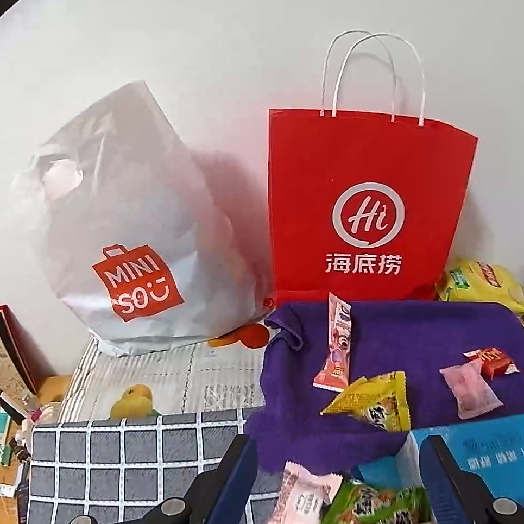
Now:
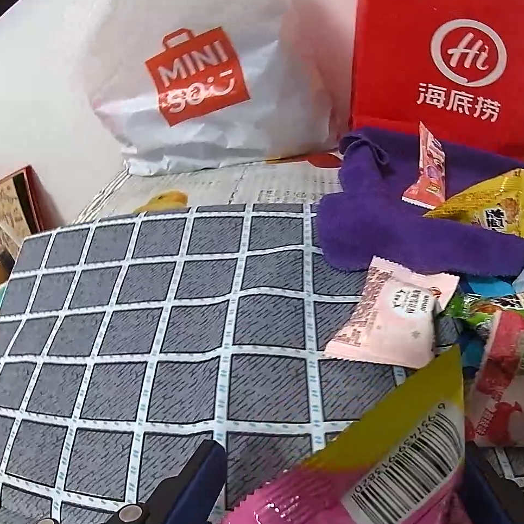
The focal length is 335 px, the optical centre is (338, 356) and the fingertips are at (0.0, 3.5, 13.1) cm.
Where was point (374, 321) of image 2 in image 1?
[285, 519]
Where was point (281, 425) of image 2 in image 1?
out of view
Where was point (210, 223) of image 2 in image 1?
[174, 435]
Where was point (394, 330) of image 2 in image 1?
out of view
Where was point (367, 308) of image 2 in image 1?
[281, 509]
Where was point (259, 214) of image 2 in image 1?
[206, 425]
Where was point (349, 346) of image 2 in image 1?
out of view
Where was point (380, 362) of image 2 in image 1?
out of view
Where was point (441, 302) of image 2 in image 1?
[330, 495]
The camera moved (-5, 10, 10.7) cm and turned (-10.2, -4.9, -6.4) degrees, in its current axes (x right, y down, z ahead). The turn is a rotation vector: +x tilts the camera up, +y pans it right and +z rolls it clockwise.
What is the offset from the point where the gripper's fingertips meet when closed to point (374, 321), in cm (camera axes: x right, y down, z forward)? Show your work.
Match in image 1: (285, 519)
Lens distortion: too large to triangulate
Depth ≈ 16.2 cm
Right of the camera = (x - centre x) · depth / focal length = (374 - 338) · 16.2 / 335 = 1.7 cm
Down from the camera = (y - centre y) · depth / focal length = (321 - 356) · 16.2 / 335 = -1.7 cm
Offset = (right, down, depth) - fingertips = (1.7, -1.7, 16.2) - (0.0, 3.5, 13.1) = (1.7, -5.2, 3.1) cm
Is that point where the fingertips would close? no
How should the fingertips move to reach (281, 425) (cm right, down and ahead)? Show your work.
Match in image 1: out of view, so can't triangulate
Depth ≈ 14.2 cm
Right of the camera = (x - centre x) · depth / focal length = (281 - 338) · 14.2 / 335 = -2.4 cm
Down from the camera = (y - centre y) · depth / focal length = (425 - 356) · 14.2 / 335 = 2.9 cm
Offset = (right, down, depth) - fingertips = (-2.4, 2.9, 14.2) - (0.0, 3.5, 13.1) = (-2.4, -0.6, 1.1) cm
Is that point where the fingertips would close? maybe
